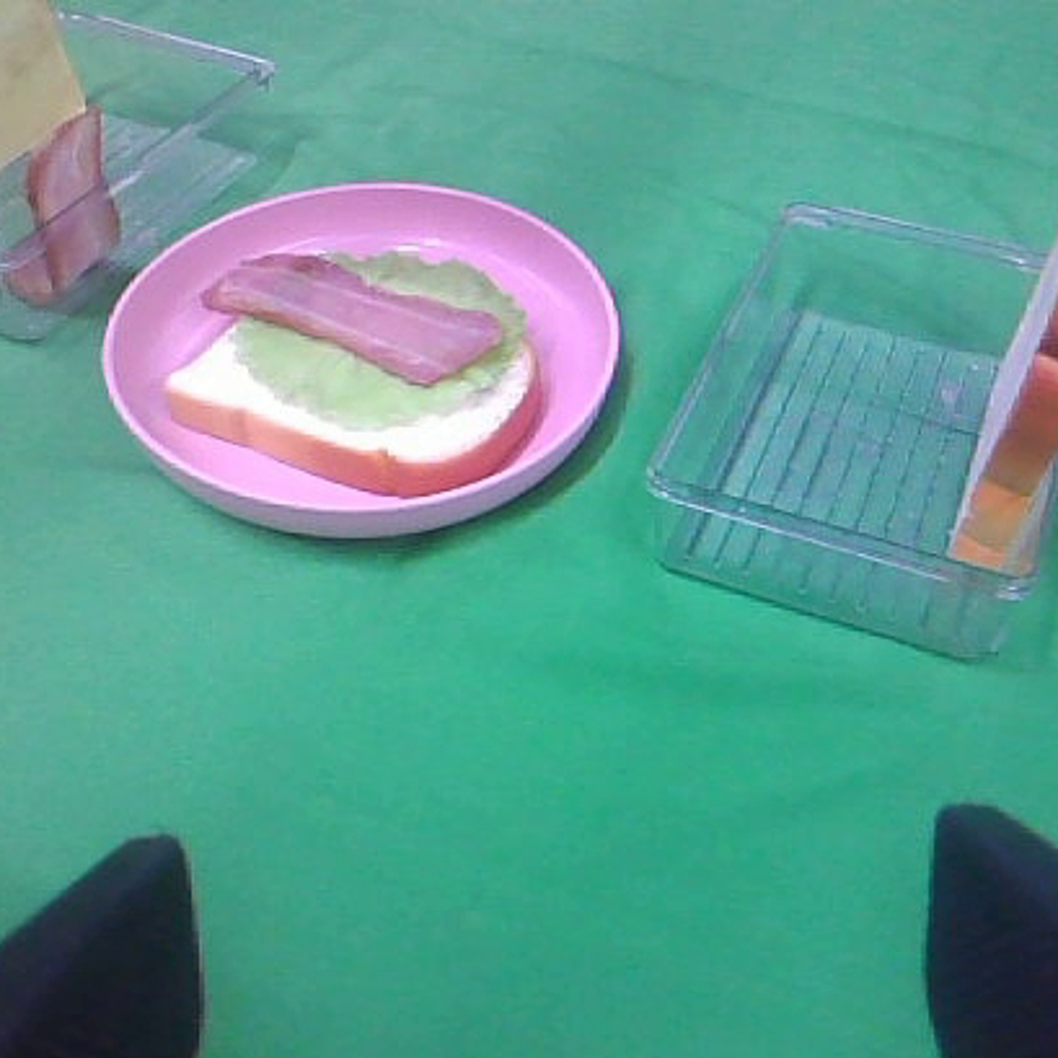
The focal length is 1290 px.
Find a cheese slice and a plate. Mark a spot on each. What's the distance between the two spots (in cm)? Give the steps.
Cheese slice: at (1, 78), depth ≈ 56.6 cm
Plate: at (161, 324), depth ≈ 54.0 cm
Difference in the image plane ≈ 13.4 cm
Depth difference = 56.6 − 54.0 = 2.6 cm
Straight-line distance = √(difference in the image plane² + depth difference²) = √(13.4² + 2.6²) = 13.6 cm
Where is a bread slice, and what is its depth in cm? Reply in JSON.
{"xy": [270, 389], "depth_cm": 50.1}
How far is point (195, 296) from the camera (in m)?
0.557
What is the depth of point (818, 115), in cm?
69.1
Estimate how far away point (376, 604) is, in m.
0.464
